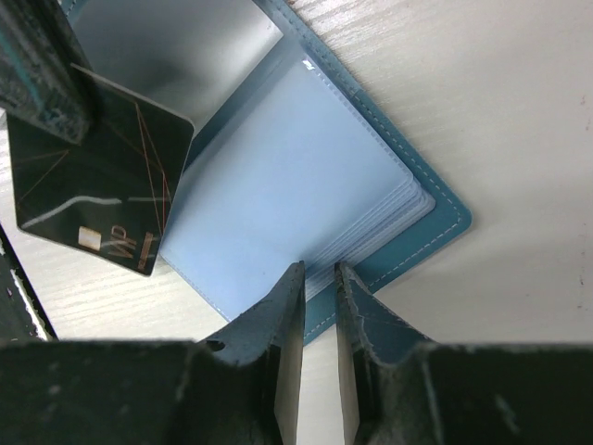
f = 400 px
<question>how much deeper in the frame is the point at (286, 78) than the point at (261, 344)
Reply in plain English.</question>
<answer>Estimated 6.2 cm.</answer>
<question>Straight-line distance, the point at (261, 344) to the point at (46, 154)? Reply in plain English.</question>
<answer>Roughly 10.7 cm in a straight line.</answer>
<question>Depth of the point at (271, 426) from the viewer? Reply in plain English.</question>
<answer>6.1 cm, roughly.</answer>
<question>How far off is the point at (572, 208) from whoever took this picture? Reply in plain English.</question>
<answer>I'd estimate 12.5 cm.</answer>
